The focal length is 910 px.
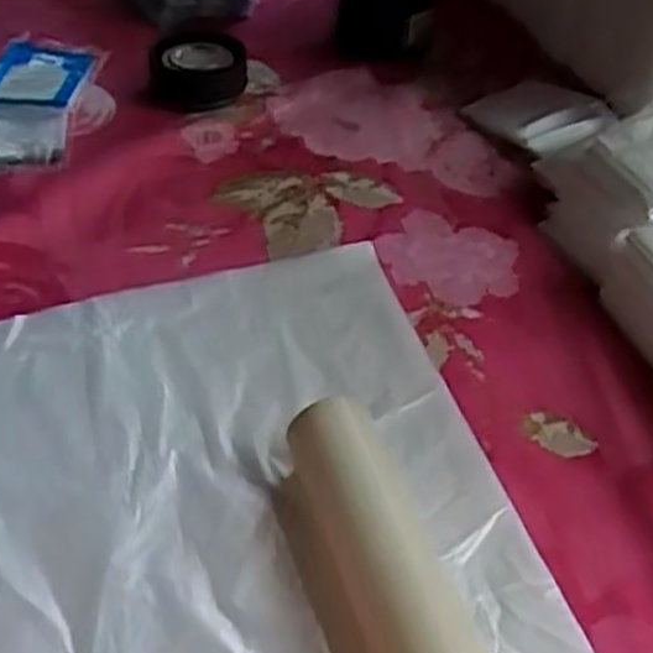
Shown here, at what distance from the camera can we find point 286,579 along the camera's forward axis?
391 mm

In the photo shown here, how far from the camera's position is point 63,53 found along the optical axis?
64.5cm

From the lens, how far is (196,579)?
1.259 ft

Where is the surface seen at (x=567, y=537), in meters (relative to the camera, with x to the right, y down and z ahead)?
(0.107, 0.093, 0.409)

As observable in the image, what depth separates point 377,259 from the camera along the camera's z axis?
20.53 inches

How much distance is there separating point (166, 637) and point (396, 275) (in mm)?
239

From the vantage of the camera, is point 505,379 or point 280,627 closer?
point 280,627

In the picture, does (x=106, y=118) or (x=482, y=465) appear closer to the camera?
(x=482, y=465)

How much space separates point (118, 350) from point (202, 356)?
0.137ft

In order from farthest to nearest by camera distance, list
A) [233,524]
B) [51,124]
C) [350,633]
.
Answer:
[51,124] → [233,524] → [350,633]

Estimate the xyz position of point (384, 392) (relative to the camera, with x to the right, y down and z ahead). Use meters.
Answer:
(0.029, 0.033, 0.465)

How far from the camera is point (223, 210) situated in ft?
1.801

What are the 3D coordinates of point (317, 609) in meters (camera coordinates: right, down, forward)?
(-0.003, 0.113, 0.379)

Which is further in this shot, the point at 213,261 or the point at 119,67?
the point at 119,67

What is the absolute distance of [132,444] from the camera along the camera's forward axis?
1.416 feet

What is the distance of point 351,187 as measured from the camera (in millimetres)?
570

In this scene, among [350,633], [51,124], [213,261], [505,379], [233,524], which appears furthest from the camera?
[51,124]

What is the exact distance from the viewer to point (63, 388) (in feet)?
1.486

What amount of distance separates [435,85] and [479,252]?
0.177 meters

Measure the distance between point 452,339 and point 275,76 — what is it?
0.268m

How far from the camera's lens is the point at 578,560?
401 millimetres

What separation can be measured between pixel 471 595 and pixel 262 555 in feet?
0.290

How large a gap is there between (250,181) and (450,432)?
219 millimetres
